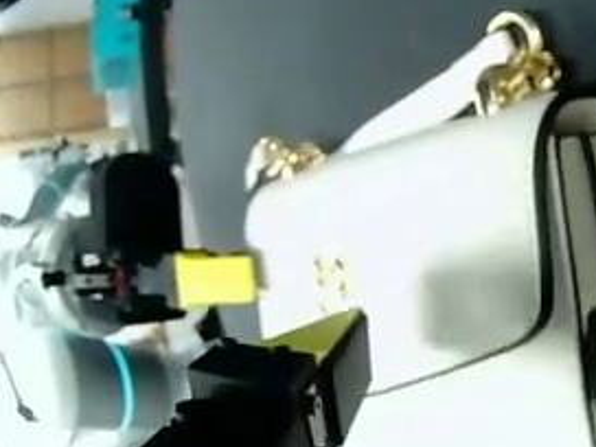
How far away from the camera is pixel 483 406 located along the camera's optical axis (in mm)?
110

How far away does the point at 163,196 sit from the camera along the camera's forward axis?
34.1 centimetres

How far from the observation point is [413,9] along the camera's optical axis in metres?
0.181

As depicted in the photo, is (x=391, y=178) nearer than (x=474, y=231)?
No

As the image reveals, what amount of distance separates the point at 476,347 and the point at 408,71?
132 mm

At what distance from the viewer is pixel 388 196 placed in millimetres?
131

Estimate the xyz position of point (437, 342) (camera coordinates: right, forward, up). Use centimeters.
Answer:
(3.4, 11.6, -3.2)

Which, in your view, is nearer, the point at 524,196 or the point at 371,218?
the point at 524,196

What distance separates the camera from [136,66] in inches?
54.22

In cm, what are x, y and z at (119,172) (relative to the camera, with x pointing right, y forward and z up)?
(-13.0, 31.5, 2.9)

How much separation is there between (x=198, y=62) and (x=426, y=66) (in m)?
0.466

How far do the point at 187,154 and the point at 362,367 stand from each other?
0.664 m

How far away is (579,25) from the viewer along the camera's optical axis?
4.37 inches

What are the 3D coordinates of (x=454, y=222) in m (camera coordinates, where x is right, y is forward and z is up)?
(0.037, 0.106, 0.000)

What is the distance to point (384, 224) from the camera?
0.438ft

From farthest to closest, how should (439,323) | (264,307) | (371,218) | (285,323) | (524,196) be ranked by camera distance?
(264,307)
(285,323)
(371,218)
(439,323)
(524,196)

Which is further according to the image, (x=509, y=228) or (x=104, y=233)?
(x=104, y=233)

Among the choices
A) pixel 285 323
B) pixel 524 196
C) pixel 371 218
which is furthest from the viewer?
pixel 285 323

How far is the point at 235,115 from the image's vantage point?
44.4 cm

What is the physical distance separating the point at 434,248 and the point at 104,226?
256 mm

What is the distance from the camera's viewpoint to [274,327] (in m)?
0.241

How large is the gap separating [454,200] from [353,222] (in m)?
0.048

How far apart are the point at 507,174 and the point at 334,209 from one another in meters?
0.079
